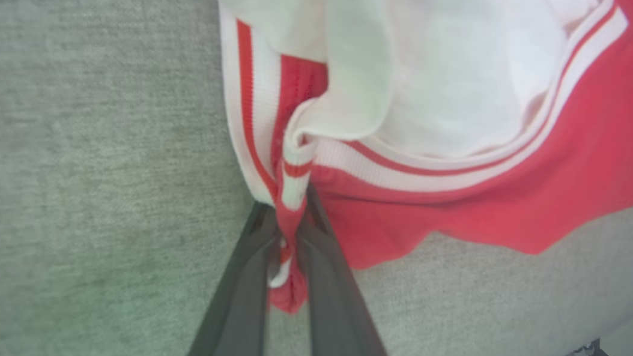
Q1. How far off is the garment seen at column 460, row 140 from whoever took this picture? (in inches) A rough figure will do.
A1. 4 inches, roughly.

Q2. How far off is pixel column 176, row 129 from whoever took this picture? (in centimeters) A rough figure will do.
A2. The camera is 8 centimeters from pixel column 176, row 129.

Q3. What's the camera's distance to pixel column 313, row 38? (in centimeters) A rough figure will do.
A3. I'd say 8 centimeters.

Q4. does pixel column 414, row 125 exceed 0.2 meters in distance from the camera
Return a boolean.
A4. false

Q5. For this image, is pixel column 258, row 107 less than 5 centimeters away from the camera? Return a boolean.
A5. false

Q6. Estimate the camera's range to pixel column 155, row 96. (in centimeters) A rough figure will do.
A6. 8 centimeters, roughly.

